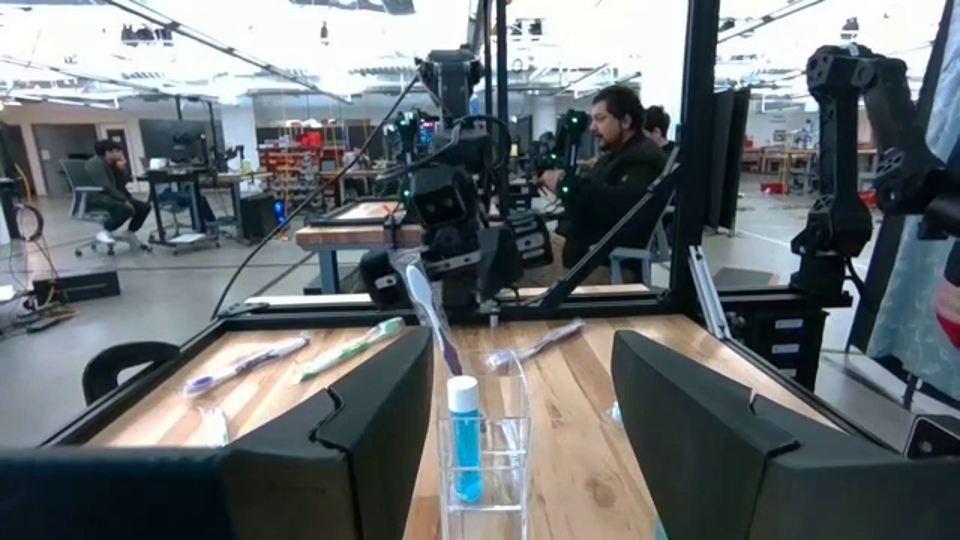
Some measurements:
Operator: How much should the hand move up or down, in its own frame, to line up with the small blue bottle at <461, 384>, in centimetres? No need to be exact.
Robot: Down by 15 centimetres
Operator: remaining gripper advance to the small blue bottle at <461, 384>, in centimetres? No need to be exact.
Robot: Roughly 22 centimetres
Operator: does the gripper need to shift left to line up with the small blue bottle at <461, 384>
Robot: Yes
